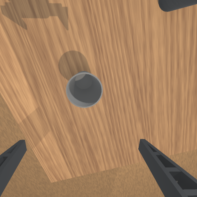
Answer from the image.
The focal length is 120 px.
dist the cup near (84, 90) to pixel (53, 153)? 0.286 m.
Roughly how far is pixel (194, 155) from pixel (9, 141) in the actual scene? 2.629 m.
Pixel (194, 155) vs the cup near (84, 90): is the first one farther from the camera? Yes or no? Yes.
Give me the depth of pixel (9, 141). 1.468 m.
